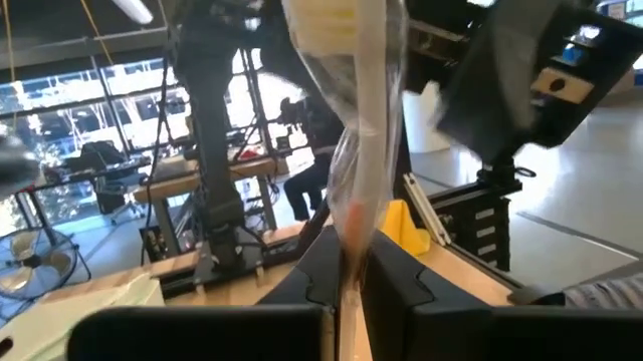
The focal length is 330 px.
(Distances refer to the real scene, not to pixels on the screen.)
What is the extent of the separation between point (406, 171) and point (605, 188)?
9.577 feet

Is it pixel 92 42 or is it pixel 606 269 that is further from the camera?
pixel 92 42

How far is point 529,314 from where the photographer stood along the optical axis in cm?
3.5

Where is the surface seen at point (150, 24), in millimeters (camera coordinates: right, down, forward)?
(-1934, -1777, 3592)

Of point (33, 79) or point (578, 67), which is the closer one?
point (578, 67)

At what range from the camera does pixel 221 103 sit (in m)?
0.474

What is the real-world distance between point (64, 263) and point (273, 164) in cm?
204.3

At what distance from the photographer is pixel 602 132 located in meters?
4.058

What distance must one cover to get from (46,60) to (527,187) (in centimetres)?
501.6

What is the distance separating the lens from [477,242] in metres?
0.703

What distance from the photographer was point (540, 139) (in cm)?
16.2

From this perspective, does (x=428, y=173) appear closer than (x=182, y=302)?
No

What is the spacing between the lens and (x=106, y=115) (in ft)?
11.717

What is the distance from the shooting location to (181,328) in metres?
0.034

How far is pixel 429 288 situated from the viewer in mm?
64

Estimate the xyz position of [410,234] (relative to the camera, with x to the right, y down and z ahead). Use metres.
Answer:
(0.148, 0.086, 0.556)

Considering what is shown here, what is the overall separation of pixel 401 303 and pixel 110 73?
4425 millimetres

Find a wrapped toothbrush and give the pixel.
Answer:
[364,150]
